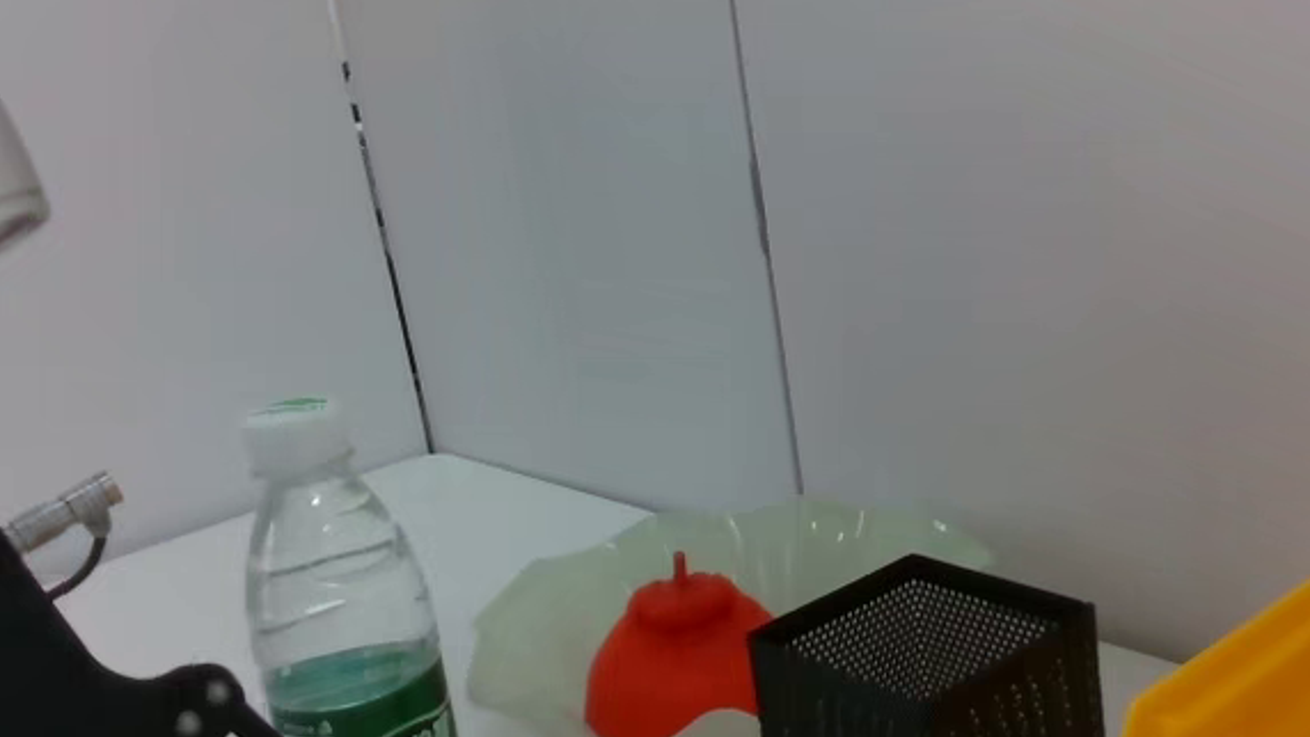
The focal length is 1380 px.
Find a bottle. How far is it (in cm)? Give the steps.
Location: (356, 690)
Endpoints: (259, 674), (437, 634)
Size in the image = sqrt((437 - 259)^2 + (674 - 634)^2) = 182 px
Physical size: about 5.9 cm
Depth = focal length * physical size / size in the image = 1380 * 5.9 / 182 = 44.7 cm
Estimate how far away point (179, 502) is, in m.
0.939
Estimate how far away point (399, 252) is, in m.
0.992
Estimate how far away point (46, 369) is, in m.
0.876
